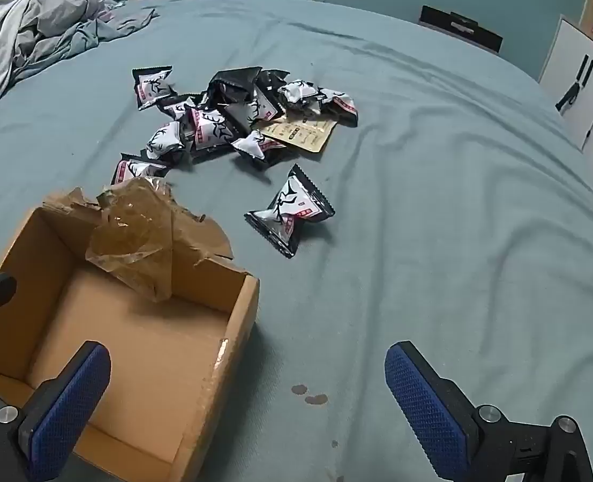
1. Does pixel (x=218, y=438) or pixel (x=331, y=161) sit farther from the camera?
pixel (x=331, y=161)
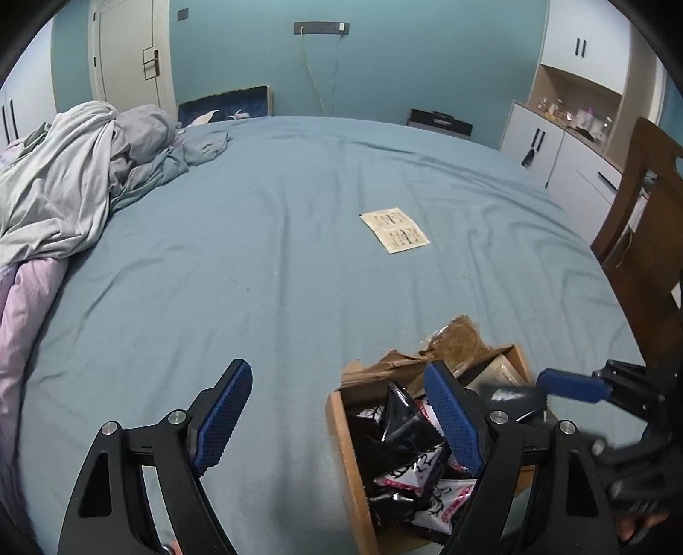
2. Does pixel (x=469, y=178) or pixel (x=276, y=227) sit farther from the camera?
pixel (x=469, y=178)
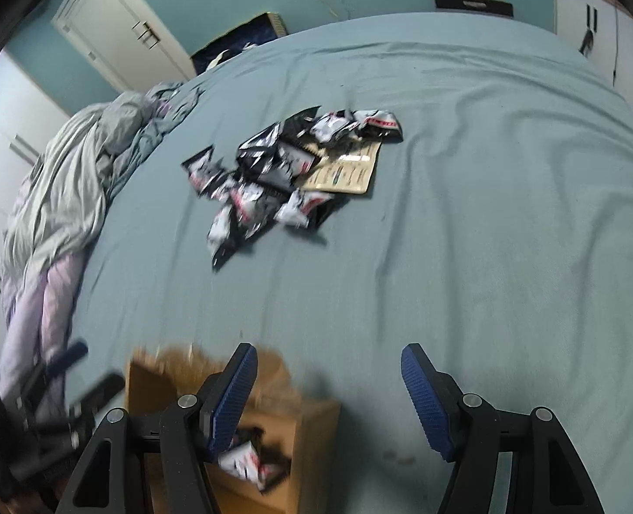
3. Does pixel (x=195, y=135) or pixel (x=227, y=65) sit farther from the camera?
pixel (x=227, y=65)
